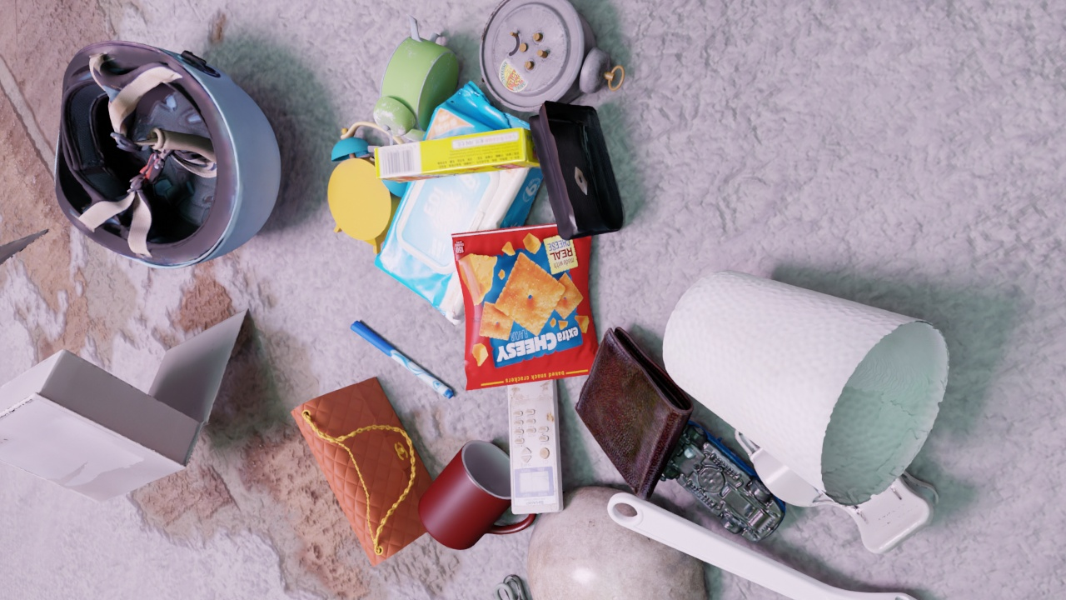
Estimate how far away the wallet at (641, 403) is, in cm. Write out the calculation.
Edges: (609, 328), (647, 499)
Real size across the line of sight ≈ 15.3 cm
Apparent size = √((647 - 609)² + (499 - 328)²) = 175 px
Focal length ≈ 760 px
Distance = focal length · real size / apparent size = 760 · 15.3 / 175 = 66.4 cm
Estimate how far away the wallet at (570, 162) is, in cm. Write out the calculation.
Edges: (557, 102), (595, 235)
Real size across the line of sight ≈ 11.9 cm
Apparent size = √((595 - 557)² + (235 - 102)²) = 138 px
Distance = focal length · real size / apparent size = 760 · 11.9 / 138 = 65.5 cm
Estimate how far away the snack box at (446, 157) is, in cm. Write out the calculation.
Edges: (374, 164), (533, 146)
Real size across the line of sight ≈ 13.9 cm
Apparent size = √((533 - 374)² + (164 - 146)²) = 160 px
Distance = focal length · real size / apparent size = 760 · 13.9 / 160 = 66.0 cm
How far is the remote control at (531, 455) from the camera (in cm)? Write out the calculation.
Edges: (531, 382), (538, 514)
Real size across the line of sight ≈ 12.6 cm
Apparent size = √((538 - 531)² + (514 - 382)²) = 132 px
Distance = focal length · real size / apparent size = 760 · 12.6 / 132 = 72.5 cm
